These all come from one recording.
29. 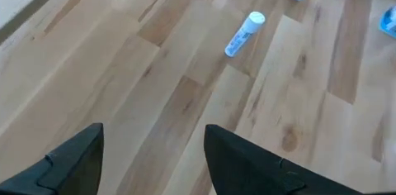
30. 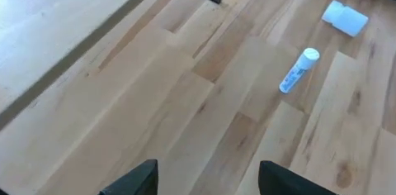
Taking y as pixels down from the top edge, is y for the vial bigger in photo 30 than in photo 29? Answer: Yes.
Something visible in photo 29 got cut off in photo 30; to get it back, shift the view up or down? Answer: Down.
